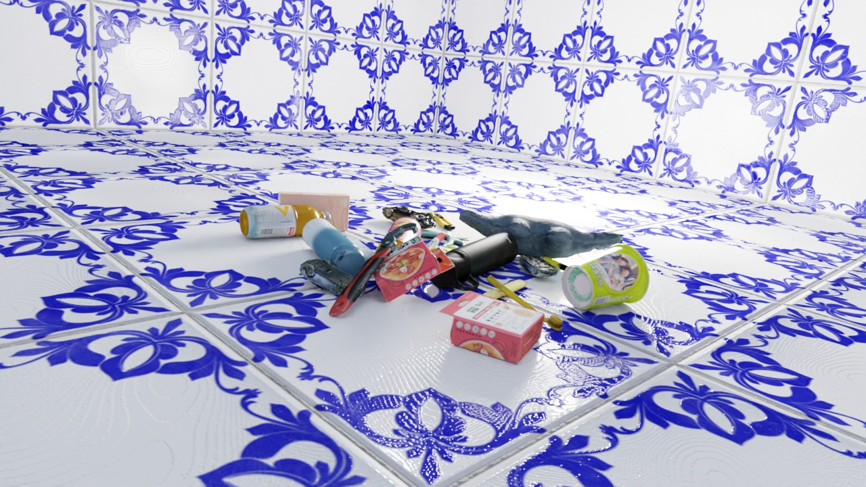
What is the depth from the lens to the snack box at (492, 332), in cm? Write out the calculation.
Edge pixels: (440, 311), (538, 340)
True size parallel to the image plane: about 14.9 cm
Size in the image = sqrt((538 - 440)^2 + (340 - 311)^2) = 102 px
Focal length: about 620 px
Depth = focal length * true size / size in the image = 620 * 14.9 / 102 = 90.6 cm
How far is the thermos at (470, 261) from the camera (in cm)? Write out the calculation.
Edge pixels: (432, 281), (517, 249)
True size parallel to the image plane: about 17.5 cm
Size in the image = sqrt((517 - 432)^2 + (281 - 249)^2) = 91 px
Depth = focal length * true size / size in the image = 620 * 17.5 / 91 = 119.2 cm
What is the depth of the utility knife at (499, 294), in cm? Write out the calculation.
Edge pixels: (483, 295), (526, 283)
True size parallel to the image plane: about 8.0 cm
Size in the image = sqrt((526 - 483)^2 + (295 - 283)^2) = 45 px
Depth = focal length * true size / size in the image = 620 * 8.0 / 45 = 110.2 cm
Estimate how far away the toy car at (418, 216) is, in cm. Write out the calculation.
Edge pixels: (382, 209), (434, 222)
True size parallel to the image plane: about 13.3 cm
Size in the image = sqrt((434 - 382)^2 + (222 - 209)^2) = 54 px
Depth = focal length * true size / size in the image = 620 * 13.3 / 54 = 152.7 cm
